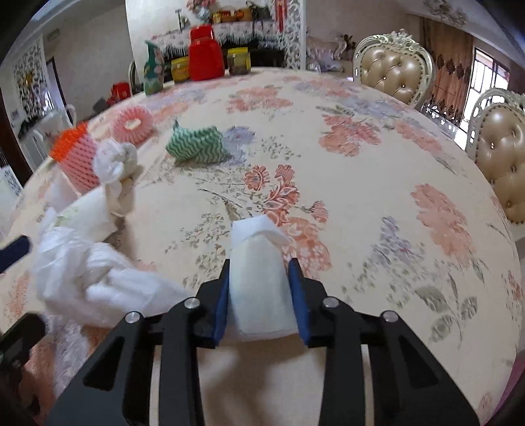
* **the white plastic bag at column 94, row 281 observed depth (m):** 0.087
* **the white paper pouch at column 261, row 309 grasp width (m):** 0.030
